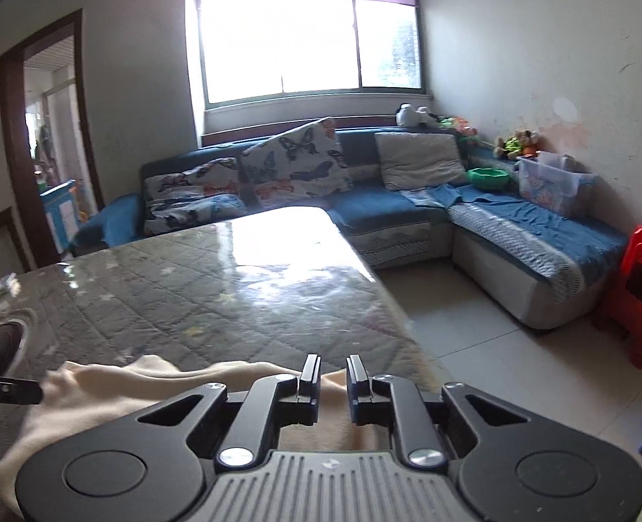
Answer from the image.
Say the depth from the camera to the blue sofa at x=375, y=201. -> 172 cm.
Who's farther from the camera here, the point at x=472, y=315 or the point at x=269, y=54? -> The point at x=269, y=54.
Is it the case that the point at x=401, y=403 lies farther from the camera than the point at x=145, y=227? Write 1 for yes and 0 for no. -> 0
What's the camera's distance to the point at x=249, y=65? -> 241 cm.
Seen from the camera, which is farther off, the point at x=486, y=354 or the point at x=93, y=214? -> The point at x=93, y=214.
